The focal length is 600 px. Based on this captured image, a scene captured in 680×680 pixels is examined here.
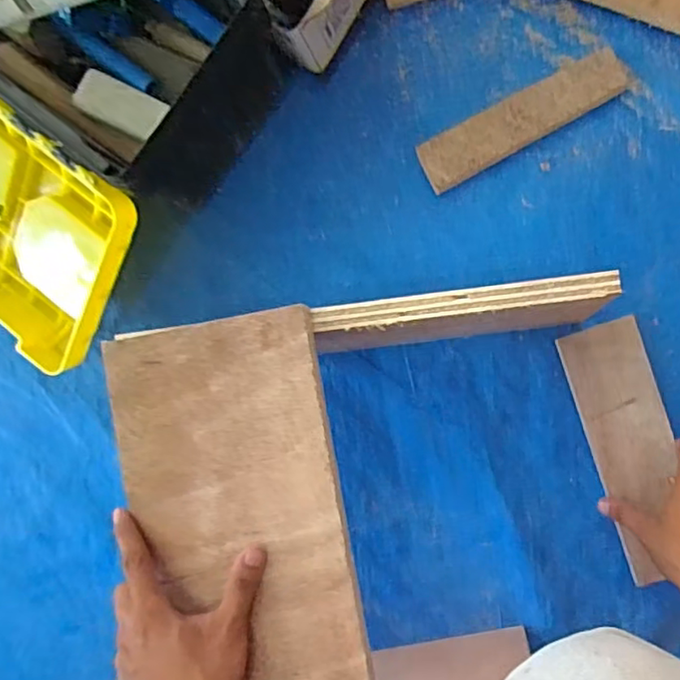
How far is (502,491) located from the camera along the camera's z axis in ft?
1.912

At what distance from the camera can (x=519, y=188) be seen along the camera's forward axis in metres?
0.615

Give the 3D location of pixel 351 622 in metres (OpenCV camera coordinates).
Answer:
(0.009, 0.209, 0.426)

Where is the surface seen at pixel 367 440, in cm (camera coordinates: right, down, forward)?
(3.1, 10.7, 62.1)

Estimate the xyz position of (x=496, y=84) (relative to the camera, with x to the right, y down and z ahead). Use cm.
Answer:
(16.3, -25.8, 62.6)

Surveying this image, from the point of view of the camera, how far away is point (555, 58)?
24.39 inches

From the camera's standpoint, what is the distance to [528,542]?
572 mm

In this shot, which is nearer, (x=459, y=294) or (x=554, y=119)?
(x=459, y=294)

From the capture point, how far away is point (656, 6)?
57.9 centimetres

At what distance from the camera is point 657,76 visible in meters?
0.593

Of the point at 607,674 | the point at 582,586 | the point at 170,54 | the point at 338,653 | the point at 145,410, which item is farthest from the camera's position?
the point at 170,54

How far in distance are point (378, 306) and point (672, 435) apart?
1.068ft

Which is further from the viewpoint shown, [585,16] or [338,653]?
[585,16]

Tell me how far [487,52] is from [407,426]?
39.0 centimetres

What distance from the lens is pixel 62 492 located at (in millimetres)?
695

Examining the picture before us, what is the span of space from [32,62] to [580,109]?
20.51 inches

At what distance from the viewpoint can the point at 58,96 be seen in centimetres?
62.9

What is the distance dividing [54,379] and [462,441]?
44.7 centimetres

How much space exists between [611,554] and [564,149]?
41.5 centimetres

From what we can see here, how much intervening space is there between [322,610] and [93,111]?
484mm

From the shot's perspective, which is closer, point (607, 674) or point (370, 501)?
point (607, 674)

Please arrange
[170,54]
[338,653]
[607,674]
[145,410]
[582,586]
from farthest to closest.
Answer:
[170,54] → [582,586] → [145,410] → [338,653] → [607,674]

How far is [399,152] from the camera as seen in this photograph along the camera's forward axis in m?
0.644
